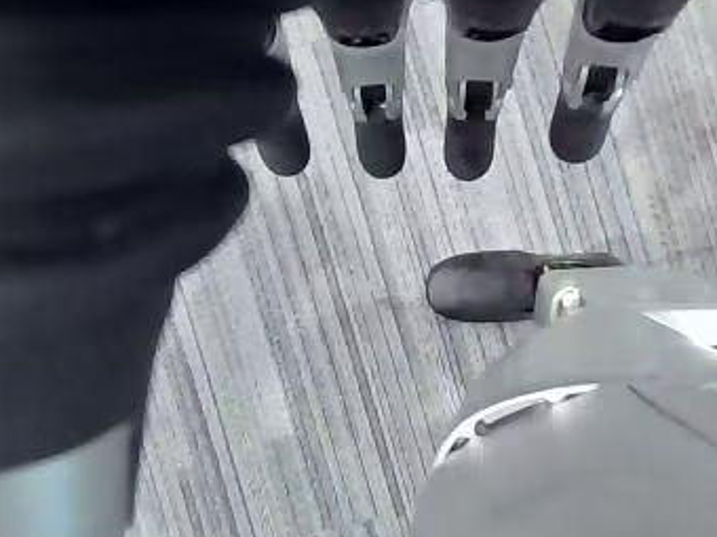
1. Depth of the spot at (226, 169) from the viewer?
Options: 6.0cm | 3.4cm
6.0cm
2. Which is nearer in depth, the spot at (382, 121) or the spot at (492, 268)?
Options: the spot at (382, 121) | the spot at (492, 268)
the spot at (382, 121)
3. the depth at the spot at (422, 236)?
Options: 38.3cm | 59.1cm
59.1cm
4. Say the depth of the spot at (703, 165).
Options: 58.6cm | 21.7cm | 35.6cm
58.6cm
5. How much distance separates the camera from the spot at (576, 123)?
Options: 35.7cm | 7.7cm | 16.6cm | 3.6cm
16.6cm
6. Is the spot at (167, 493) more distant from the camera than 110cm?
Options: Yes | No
No
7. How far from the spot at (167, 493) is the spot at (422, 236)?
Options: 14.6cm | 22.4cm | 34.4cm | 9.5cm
34.4cm
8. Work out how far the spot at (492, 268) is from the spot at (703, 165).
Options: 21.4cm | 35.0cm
21.4cm
